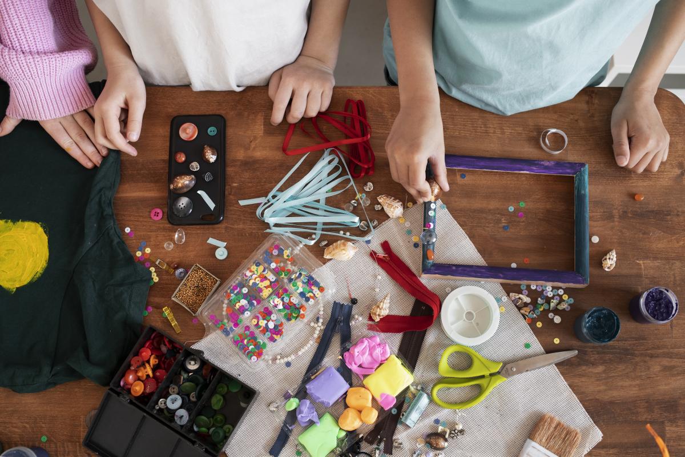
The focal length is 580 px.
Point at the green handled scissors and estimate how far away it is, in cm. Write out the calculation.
Position in the image: (486, 373)
Edges: (434, 385), (577, 353)
Apparent span = √((577 − 434)² + (385 − 353)²) = 147 px
Actual span ≈ 17.8 cm
Distance = focal length × actual span ÷ apparent span = 580 × 17.8 ÷ 147 = 70.2 cm
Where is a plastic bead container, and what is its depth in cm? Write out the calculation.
Position in the image: (268, 301)
Edges: (226, 343), (312, 255)
Apparent span = √((312 − 226)² + (343 − 255)²) = 123 px
Actual span ≈ 15.3 cm
Distance = focal length × actual span ÷ apparent span = 580 × 15.3 ÷ 123 = 72.1 cm
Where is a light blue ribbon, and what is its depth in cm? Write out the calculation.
Position in the image: (311, 203)
Edges: (259, 218), (356, 189)
Apparent span = √((356 − 259)² + (218 − 189)²) = 101 px
Actual span ≈ 12.9 cm
Distance = focal length × actual span ÷ apparent span = 580 × 12.9 ÷ 101 = 74.1 cm
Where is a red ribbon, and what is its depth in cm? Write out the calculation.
Position in the image: (351, 138)
Edges: (290, 125), (370, 144)
Apparent span = √((370 − 290)² + (144 − 125)²) = 82 px
Actual span ≈ 10.6 cm
Distance = focal length × actual span ÷ apparent span = 580 × 10.6 ÷ 82 = 75.0 cm
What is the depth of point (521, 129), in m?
0.749
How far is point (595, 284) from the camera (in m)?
0.723
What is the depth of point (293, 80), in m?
0.746
